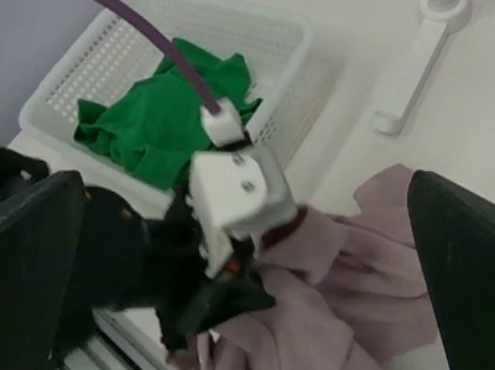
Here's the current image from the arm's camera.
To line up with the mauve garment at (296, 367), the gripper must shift right.
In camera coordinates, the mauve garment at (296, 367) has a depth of 42.6 cm.
